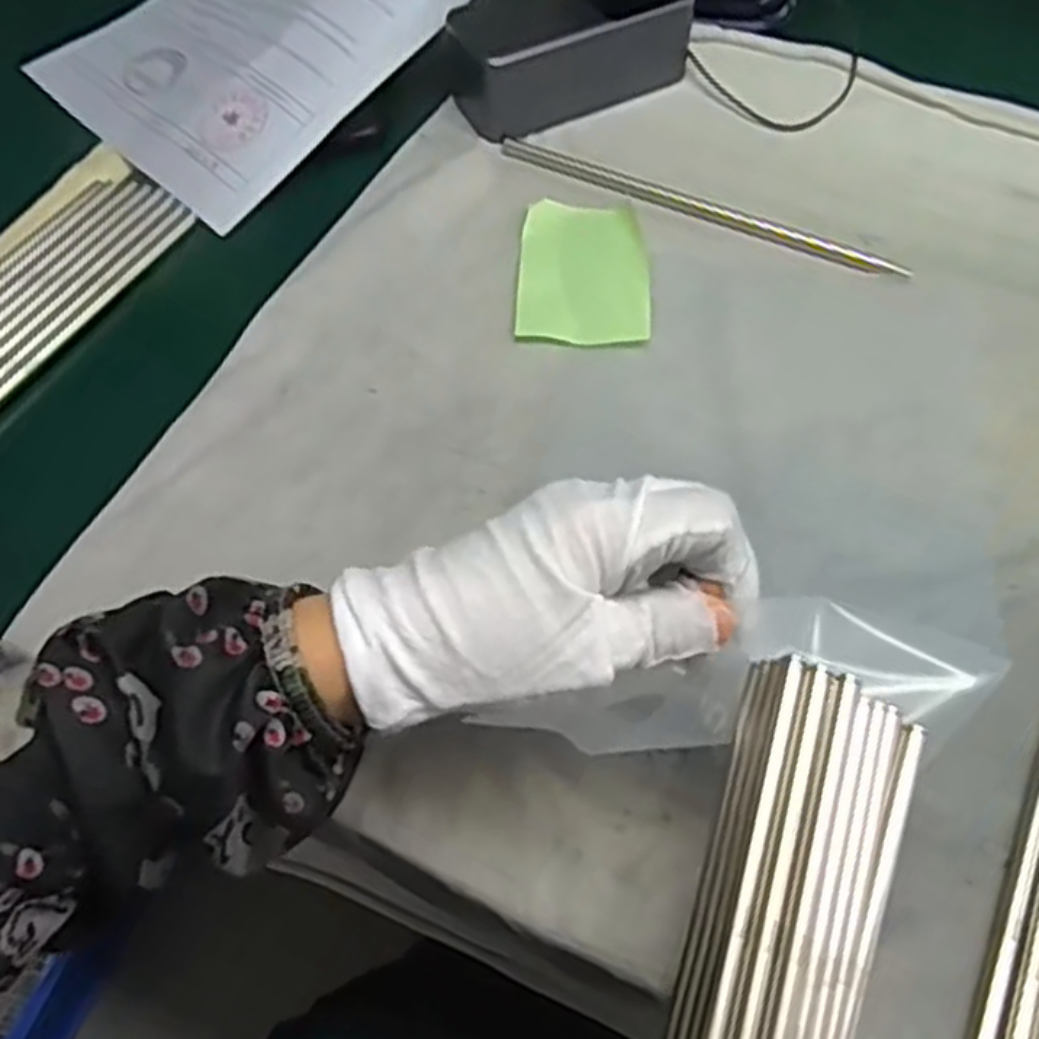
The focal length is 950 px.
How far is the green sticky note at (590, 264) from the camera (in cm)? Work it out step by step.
Edges: (580, 206), (580, 347)
Real size ≈ 6.9 cm
Apparent size = 347 - 206 = 141 px
Depth = focal length * real size / apparent size = 950 * 6.9 / 141 = 46.5 cm
